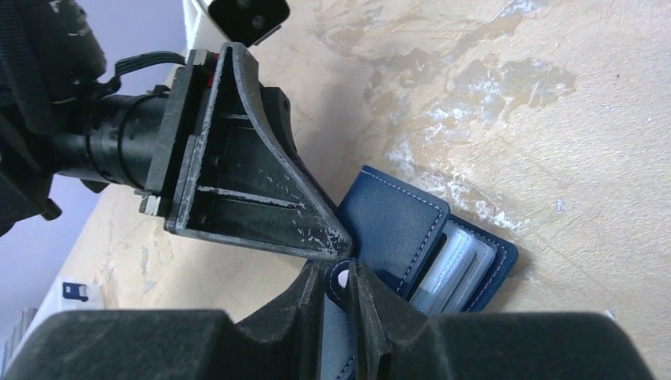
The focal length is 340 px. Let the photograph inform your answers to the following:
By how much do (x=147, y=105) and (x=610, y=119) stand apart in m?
0.225

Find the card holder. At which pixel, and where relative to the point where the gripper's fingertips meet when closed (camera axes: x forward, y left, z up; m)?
[396,222], offset (0.010, -0.027, 0.023)

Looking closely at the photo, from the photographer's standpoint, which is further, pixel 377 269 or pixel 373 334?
pixel 377 269

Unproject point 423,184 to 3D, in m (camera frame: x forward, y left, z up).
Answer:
(0.199, -0.047, 0.006)

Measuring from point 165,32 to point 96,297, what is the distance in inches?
17.26

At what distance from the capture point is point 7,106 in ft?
0.599

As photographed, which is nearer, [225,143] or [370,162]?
[225,143]

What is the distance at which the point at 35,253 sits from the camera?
588 mm

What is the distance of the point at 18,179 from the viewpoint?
0.626ft

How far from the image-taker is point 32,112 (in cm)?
17.8

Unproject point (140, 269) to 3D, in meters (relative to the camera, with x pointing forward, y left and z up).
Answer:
(0.395, 0.233, -0.088)

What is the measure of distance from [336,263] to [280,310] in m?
0.073

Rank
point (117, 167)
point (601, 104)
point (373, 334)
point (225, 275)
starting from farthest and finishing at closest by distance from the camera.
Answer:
point (225, 275) > point (117, 167) > point (601, 104) > point (373, 334)

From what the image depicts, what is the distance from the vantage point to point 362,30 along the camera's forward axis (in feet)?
0.958

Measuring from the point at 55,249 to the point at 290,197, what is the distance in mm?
657

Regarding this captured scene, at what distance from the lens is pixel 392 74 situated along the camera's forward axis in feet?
0.815

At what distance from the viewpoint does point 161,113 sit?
7.19 inches

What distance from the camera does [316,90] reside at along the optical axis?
307 millimetres
